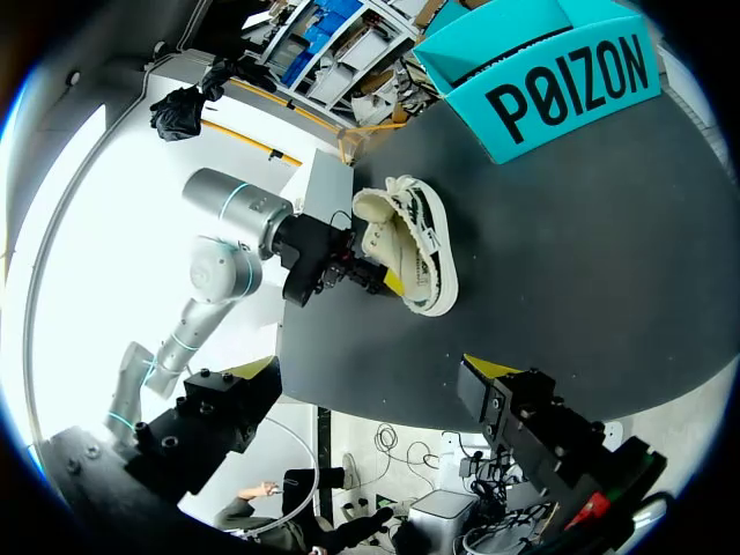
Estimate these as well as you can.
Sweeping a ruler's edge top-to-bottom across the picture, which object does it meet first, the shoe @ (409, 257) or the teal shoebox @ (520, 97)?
the teal shoebox

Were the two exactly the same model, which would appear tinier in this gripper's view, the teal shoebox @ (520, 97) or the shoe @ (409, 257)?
the shoe

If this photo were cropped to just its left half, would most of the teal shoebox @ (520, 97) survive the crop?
no

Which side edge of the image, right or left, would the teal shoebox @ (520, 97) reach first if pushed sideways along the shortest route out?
right

